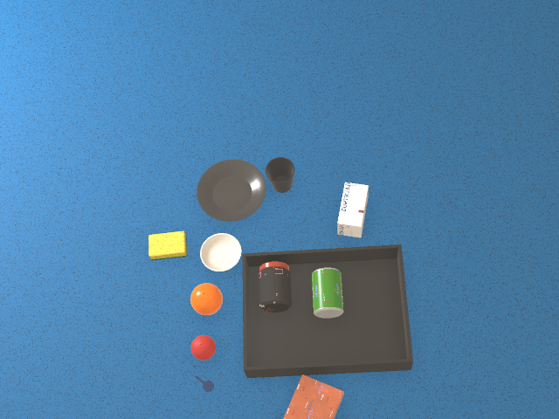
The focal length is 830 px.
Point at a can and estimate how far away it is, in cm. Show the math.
Pixel: (327, 292)
Endpoints: (326, 268), (328, 317)
Size in pixels = √((328 - 326)² + (317 - 268)²) = 49 px
Actual size ≈ 12.3 cm
Depth = focal length · actual size / size in pixels = 830 · 12.3 / 49 = 208.3 cm
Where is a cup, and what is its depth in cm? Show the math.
Pixel: (280, 174)
Endpoints: (280, 157), (280, 192)
Size in pixels = 192 - 157 = 35 px
Actual size ≈ 9.3 cm
Depth = focal length · actual size / size in pixels = 830 · 9.3 / 35 = 220.5 cm
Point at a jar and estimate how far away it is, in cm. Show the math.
Pixel: (274, 287)
Endpoints: (273, 262), (275, 311)
Size in pixels = √((275 - 273)² + (311 - 262)²) = 49 px
Actual size ≈ 12.4 cm
Depth = focal length · actual size / size in pixels = 830 · 12.4 / 49 = 210.0 cm
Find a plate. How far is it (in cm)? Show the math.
Pixel: (231, 190)
Endpoints: (196, 190), (265, 190)
Size in pixels = 265 - 196 = 69 px
Actual size ≈ 18.7 cm
Depth = focal length · actual size / size in pixels = 830 · 18.7 / 69 = 224.9 cm
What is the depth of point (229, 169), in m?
2.29
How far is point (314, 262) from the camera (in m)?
2.15
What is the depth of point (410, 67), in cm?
240.0
